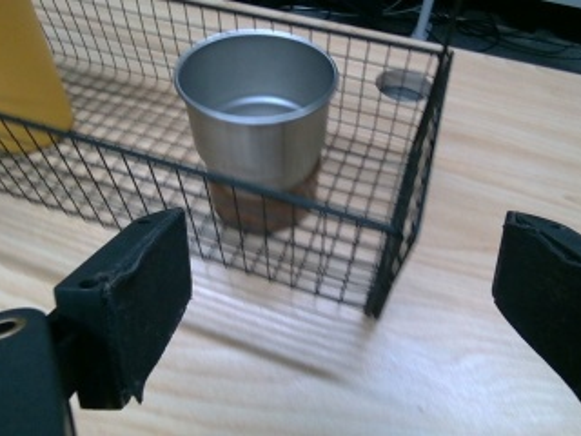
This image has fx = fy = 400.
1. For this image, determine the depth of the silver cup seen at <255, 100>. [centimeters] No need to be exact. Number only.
24
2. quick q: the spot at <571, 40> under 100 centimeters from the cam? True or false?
False
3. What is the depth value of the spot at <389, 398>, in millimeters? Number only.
178
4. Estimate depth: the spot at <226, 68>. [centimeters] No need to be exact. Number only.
22
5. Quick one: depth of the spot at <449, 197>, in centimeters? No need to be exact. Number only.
26
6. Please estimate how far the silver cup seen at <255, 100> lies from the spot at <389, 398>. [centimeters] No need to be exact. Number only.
18
